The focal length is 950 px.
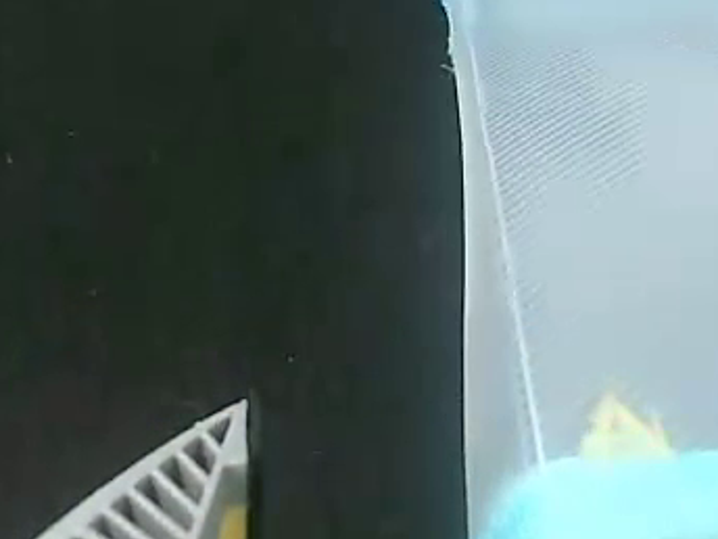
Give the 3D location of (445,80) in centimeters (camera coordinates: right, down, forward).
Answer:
(2.5, -5.5, 28.0)

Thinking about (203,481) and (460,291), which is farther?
(460,291)

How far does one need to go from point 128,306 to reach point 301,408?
5.6 centimetres

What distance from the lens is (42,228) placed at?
265mm

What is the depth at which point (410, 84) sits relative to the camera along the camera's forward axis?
0.920ft

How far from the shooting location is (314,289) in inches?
9.91

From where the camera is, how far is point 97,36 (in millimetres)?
294

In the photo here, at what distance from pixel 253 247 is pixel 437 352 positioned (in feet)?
0.192

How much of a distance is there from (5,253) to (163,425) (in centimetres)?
7.0

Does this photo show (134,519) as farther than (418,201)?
No

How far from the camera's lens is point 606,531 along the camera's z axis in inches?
3.86

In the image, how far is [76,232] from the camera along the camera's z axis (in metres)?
0.264

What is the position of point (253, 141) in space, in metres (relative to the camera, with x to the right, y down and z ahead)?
(-0.030, -0.037, 0.274)

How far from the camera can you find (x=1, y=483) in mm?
234

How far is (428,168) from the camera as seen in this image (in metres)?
0.267

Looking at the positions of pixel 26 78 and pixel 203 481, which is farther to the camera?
pixel 26 78

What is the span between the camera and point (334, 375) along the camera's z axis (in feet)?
0.786

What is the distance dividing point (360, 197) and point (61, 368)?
3.61 inches

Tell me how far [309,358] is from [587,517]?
0.481 ft

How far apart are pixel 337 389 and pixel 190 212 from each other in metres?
0.068

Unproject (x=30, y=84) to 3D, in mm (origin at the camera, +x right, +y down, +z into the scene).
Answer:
(-98, -55, 287)
